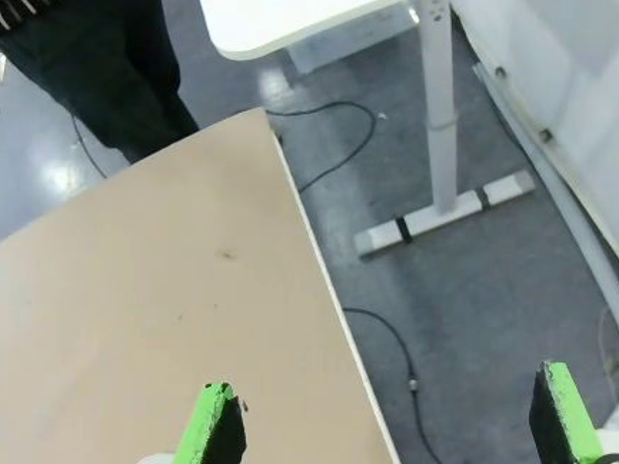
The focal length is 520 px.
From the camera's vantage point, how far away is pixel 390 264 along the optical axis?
1417mm

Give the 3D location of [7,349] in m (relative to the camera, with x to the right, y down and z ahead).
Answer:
(-0.327, 0.124, 0.490)

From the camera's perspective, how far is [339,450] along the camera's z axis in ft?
1.16

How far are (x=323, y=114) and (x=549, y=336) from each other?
3.226ft

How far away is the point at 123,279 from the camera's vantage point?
48.0 centimetres

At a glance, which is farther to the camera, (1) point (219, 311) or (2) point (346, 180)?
(2) point (346, 180)

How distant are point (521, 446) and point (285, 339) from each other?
38.90 inches

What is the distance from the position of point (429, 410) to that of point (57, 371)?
3.236 feet

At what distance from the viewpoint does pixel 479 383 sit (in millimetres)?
1214

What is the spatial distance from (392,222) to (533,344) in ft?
1.69

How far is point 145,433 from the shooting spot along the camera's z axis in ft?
1.32

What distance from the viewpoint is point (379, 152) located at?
1.57m

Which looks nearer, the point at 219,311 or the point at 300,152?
the point at 219,311

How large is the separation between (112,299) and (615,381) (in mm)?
1180

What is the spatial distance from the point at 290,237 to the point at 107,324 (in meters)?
0.19

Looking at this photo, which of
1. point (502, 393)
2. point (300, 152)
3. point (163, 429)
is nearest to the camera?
point (163, 429)

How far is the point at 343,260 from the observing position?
1458 millimetres

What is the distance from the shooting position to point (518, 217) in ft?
4.49

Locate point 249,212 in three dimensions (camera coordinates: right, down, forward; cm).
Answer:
(-5.4, -1.8, 46.6)

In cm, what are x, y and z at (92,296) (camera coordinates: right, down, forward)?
(-21.5, 6.2, 48.3)

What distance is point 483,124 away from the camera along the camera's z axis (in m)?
1.52

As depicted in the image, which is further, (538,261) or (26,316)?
(538,261)

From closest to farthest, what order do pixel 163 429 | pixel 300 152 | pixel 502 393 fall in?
1. pixel 163 429
2. pixel 502 393
3. pixel 300 152
